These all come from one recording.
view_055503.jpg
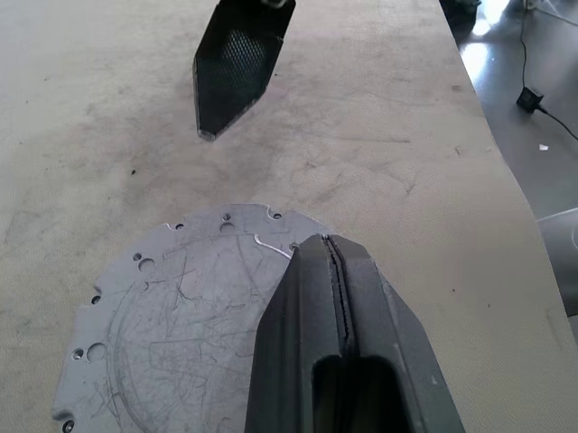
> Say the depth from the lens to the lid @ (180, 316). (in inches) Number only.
4.0
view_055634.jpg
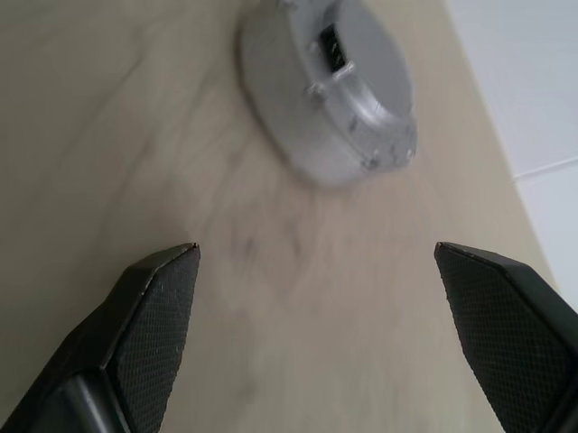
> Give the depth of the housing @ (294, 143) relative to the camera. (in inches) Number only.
5.7
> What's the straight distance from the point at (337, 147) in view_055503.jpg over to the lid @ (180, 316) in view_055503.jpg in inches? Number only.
4.4
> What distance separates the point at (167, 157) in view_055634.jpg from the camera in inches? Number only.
4.2
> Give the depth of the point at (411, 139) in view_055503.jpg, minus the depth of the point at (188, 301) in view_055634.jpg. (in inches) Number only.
3.7
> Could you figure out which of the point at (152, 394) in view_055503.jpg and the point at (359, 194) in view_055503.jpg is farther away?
point at (359, 194) in view_055503.jpg
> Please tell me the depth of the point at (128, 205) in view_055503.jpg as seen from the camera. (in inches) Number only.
5.7
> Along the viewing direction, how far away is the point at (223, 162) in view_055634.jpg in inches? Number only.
4.9
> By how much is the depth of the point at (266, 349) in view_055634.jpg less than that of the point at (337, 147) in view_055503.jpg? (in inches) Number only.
2.3
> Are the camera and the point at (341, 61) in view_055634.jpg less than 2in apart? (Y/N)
N.
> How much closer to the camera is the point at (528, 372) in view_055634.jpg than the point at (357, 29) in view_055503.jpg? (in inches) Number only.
7.3
